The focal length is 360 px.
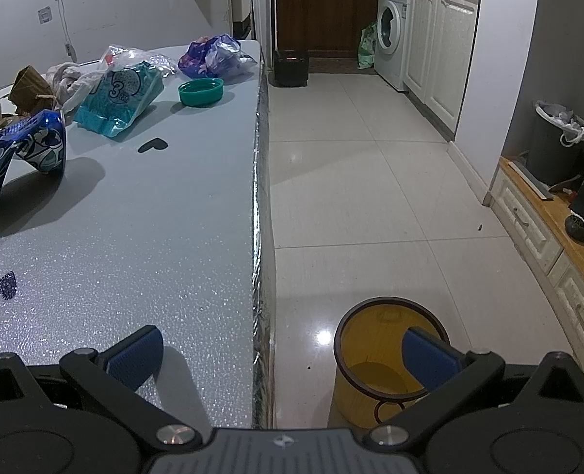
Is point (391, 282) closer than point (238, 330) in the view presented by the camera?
No

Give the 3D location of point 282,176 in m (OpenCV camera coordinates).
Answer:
(-0.042, -0.273, 1.626)

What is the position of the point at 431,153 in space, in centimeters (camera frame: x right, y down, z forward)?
(75.6, -45.1, 182.3)

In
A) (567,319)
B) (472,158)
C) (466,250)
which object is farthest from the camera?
(472,158)

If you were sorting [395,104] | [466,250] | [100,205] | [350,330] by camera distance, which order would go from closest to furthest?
[100,205] < [350,330] < [466,250] < [395,104]

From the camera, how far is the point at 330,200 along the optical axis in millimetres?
1500

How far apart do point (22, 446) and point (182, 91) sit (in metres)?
0.382

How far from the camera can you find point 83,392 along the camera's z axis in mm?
71

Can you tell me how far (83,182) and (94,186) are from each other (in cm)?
1.6

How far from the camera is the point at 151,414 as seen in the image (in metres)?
0.065

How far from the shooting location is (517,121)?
120.7 centimetres

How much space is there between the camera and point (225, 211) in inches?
8.68

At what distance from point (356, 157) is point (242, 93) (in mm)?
1454

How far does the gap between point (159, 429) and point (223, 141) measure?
10.34 inches

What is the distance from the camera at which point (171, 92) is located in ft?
1.315

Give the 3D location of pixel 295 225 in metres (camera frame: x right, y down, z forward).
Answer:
(0.012, -0.045, 1.378)

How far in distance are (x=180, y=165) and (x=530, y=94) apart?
56.16 inches

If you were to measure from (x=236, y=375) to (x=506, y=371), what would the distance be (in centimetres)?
10.2

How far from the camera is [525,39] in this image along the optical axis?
100.8cm

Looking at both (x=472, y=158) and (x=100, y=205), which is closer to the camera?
(x=100, y=205)

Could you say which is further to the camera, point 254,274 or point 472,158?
point 472,158

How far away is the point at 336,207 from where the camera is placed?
1462mm

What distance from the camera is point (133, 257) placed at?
192 mm
